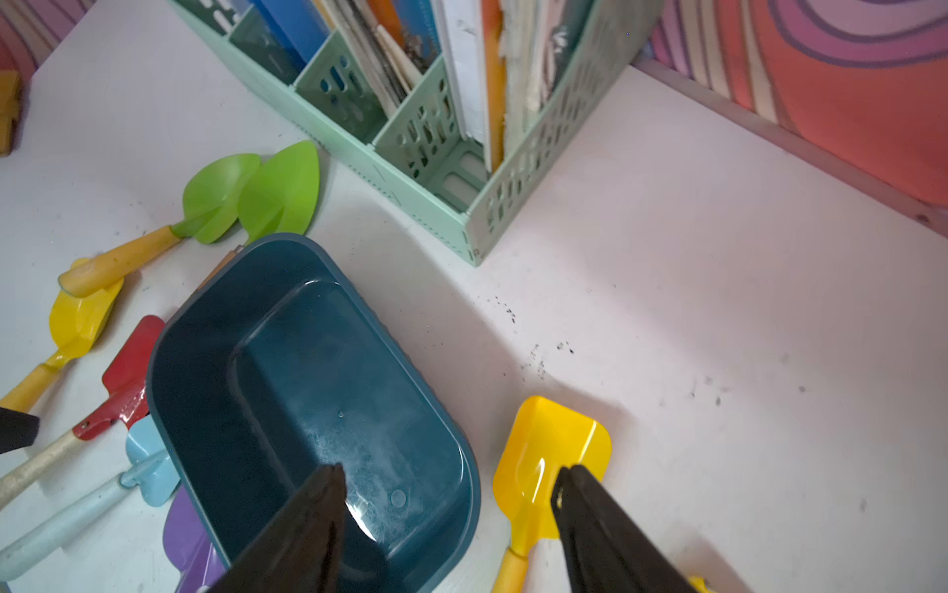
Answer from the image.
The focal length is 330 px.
The approach depth from the fingertips to the yellow shovel blade at column 554, row 439 is about 4.3 in.
The arm's lateral step to align the jaws with the purple shovel is 8.8 in to the left.
The gripper's vertical error to the purple shovel, expressed in its own frame, is 8.2 in down.
The fingertips would draw level with the purple shovel after a forward move of 3.6 in.
Compared with the fingertips, the yellow shovel blade at column 554, row 439 sits off to the side by 2.6 in to the right.
